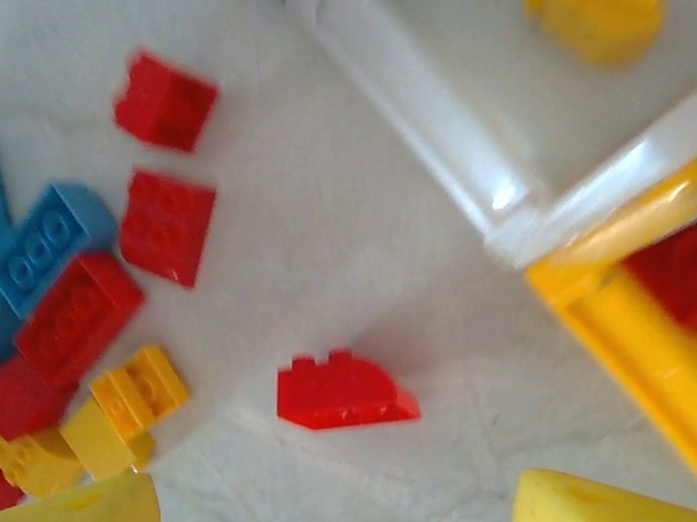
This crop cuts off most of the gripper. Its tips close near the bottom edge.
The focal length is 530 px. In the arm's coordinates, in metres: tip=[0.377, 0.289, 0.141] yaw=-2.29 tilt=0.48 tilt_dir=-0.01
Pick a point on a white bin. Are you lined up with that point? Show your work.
White bin: pixel (412, 106)
Where the gripper would land: (432, 360)
Offset right in the image ≈ -0.001 m
Offset up in the image ≈ 0.088 m
Image right, in the arm's axes = (cos(yaw), sin(yaw)) = (cos(-2.29), sin(-2.29)) = (-0.659, -0.752)
Image up, in the arm's axes = (-sin(yaw), cos(yaw)) = (0.752, -0.659)
Move = offset right · image right + offset up · image up = -0.001 · (-0.659, -0.752) + 0.088 · (0.752, -0.659) = (0.067, -0.057) m
New position = tip + move = (0.377, 0.289) + (0.067, -0.057) = (0.444, 0.232) m
Distance to move = √(0.067² + (-0.057)²) = 0.088 m
Lined up (within 0.02 m)? 0.088 ≥ 0.02, so no
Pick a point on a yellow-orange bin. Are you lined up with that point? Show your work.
Yellow-orange bin: pixel (653, 367)
Where the gripper would land: (432, 360)
Offset right in the image ≈ 0.068 m
Offset up in the image ≈ 0.010 m
Image right, in the arm's axes = (cos(yaw), sin(yaw)) = (cos(-2.29), sin(-2.29)) = (-0.659, -0.752)
Image up, in the arm's axes = (-sin(yaw), cos(yaw)) = (0.752, -0.659)
Move = offset right · image right + offset up · image up = 0.068 · (-0.659, -0.752) + 0.010 · (0.752, -0.659) = (-0.037, -0.058) m
New position = tip + move = (0.377, 0.289) + (-0.037, -0.058) = (0.340, 0.231) m
Distance to move = √((-0.037)² + (-0.058)²) = 0.069 m
Lined up (within 0.02 m)? 0.069 ≥ 0.02, so no
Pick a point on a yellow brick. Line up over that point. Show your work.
Yellow brick: pixel (593, 11)
Where the gripper would land: (432, 360)
Offset right in the image ≈ 0.051 m
Offset up in the image ≈ 0.114 m
Image right, in the arm's axes = (cos(yaw), sin(yaw)) = (cos(-2.29), sin(-2.29)) = (-0.659, -0.752)
Image up, in the arm's axes = (-sin(yaw), cos(yaw)) = (0.752, -0.659)
Move = offset right · image right + offset up · image up = 0.051 · (-0.659, -0.752) + 0.114 · (0.752, -0.659) = (0.052, -0.113) m
New position = tip + move = (0.377, 0.289) + (0.052, -0.113) = (0.429, 0.176) m
Distance to move = √(0.052² + (-0.113)²) = 0.124 m
Lined up before the move (within 0.02 m)? 0.124 ≥ 0.02, so no
